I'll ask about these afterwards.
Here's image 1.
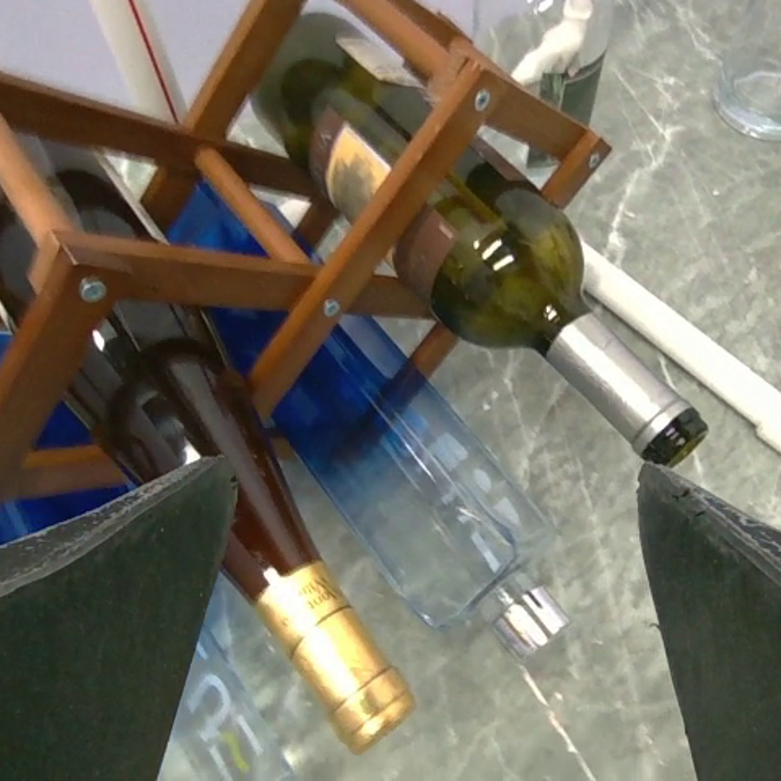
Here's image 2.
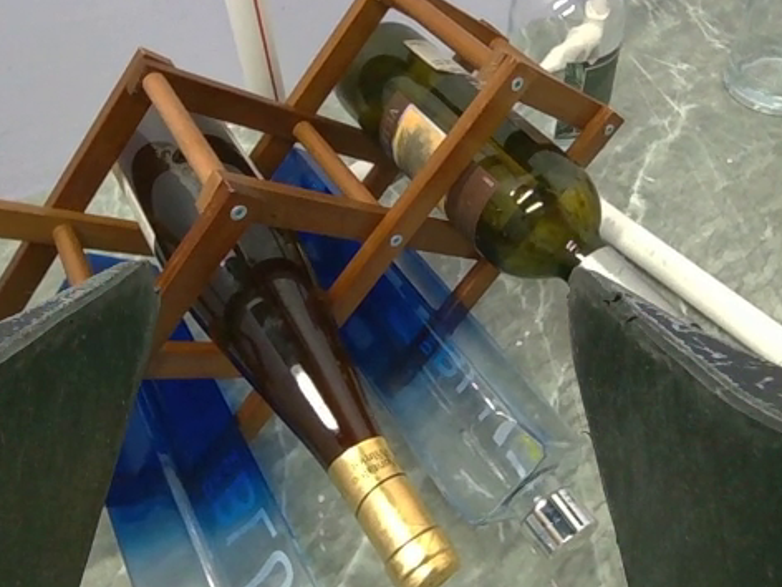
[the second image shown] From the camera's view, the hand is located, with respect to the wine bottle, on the right.
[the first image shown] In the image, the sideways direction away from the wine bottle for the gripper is right.
